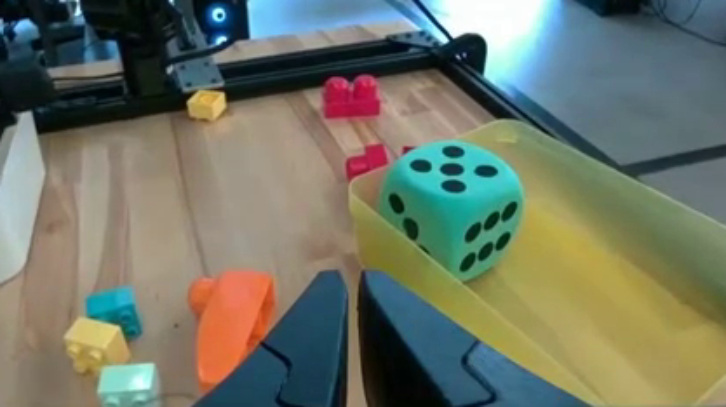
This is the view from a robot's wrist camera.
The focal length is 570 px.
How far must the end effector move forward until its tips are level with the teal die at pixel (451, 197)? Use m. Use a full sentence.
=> Only counting the approach direction, the teal die at pixel (451, 197) is forward of the fingertip plane by 0.267 m.
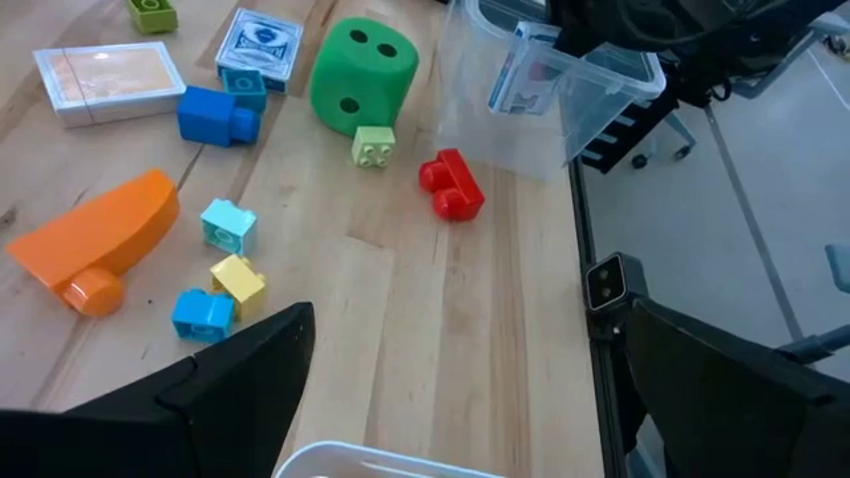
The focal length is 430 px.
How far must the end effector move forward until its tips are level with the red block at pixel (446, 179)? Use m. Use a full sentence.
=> Only counting the approach direction, the red block at pixel (446, 179) is forward of the fingertip plane by 0.299 m.
